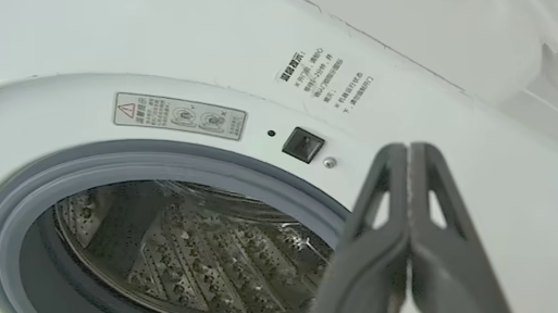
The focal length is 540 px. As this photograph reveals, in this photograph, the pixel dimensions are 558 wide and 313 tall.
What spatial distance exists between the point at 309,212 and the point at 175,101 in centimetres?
12.4

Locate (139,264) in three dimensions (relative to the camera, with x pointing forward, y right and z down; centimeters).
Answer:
(69.4, -15.9, 12.6)

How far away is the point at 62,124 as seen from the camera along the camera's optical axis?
39.2cm

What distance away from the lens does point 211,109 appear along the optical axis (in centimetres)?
36.6

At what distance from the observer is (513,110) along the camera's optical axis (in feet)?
1.06

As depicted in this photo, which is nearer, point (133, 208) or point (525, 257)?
point (525, 257)

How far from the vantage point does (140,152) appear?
400 millimetres

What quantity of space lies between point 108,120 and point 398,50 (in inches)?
7.81

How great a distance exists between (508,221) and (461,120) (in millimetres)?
98

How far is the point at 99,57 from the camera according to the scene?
1.088 feet

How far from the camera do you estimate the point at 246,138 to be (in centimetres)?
37.7

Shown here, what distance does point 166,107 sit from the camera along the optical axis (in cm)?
37.0

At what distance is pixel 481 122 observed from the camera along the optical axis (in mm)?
313

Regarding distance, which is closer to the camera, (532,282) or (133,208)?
(532,282)

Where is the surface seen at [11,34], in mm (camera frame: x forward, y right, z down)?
(332, -145, -69)

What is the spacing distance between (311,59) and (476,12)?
0.22 metres

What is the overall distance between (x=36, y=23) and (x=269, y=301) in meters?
0.47

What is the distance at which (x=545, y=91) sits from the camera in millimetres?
383

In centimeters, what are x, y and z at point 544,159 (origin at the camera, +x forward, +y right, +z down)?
(32.3, 17.0, 0.2)

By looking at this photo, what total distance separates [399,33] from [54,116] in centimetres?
23.1
